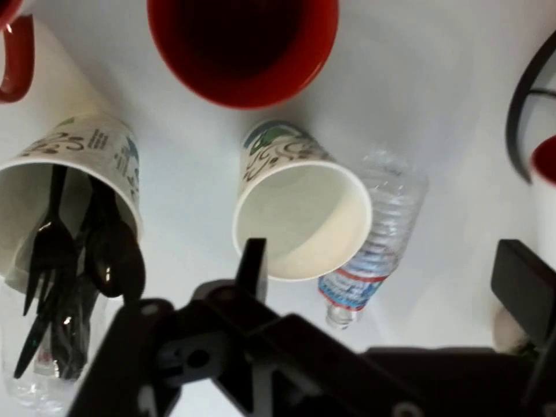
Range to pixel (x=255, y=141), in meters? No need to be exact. about 0.31 meters
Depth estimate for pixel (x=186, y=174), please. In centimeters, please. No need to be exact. about 36 centimeters
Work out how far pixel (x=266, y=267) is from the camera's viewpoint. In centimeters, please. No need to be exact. about 15 centimeters
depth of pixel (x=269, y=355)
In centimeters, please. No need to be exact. about 9 centimeters
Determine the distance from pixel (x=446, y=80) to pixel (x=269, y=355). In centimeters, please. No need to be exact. about 33 centimeters
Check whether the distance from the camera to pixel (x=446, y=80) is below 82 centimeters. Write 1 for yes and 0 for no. 1
